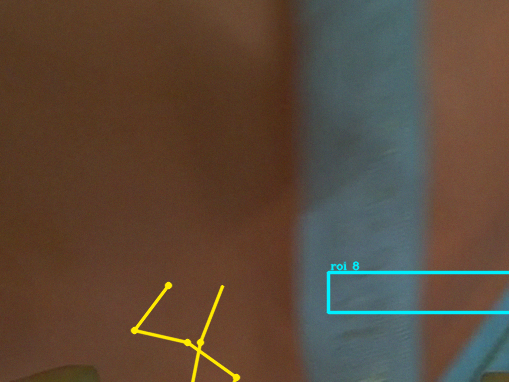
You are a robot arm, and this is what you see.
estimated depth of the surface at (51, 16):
9.4 cm
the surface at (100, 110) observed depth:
10.5 cm
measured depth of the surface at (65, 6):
9.5 cm
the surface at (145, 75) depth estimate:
10.6 cm
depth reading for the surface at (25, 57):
9.5 cm
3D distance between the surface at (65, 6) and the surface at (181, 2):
2.0 cm
